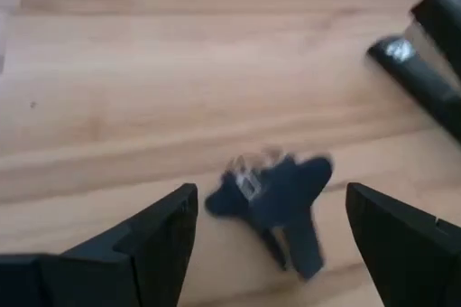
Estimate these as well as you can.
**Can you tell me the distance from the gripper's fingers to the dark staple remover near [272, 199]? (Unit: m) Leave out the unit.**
0.008

